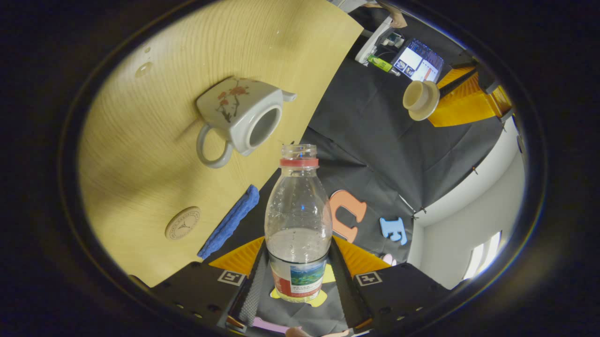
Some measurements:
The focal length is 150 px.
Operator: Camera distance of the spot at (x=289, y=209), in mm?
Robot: Approximately 107 millimeters.
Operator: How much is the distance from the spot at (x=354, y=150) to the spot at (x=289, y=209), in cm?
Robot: It's about 88.1 centimeters.
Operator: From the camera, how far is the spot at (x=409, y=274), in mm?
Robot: About 58 millimeters from the camera.
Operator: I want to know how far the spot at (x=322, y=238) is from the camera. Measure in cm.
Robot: Around 10.9 centimeters.
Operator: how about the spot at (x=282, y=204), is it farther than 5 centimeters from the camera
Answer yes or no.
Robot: Yes.
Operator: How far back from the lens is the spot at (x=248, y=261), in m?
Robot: The depth is 0.094 meters.
